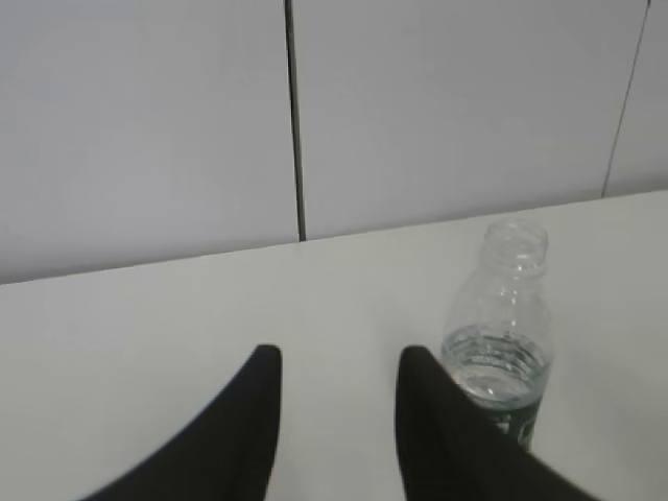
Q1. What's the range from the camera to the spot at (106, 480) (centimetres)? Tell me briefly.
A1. Maybe 32.7 cm.

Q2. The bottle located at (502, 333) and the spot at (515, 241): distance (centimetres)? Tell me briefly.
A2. Best guess: 5.1 cm.

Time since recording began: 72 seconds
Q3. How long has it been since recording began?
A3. 72 seconds

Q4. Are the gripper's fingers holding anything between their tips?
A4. No, the gap is empty.

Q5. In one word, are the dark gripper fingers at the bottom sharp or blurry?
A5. Blurry

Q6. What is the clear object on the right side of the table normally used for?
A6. It is normally used for holding a drink such as water.

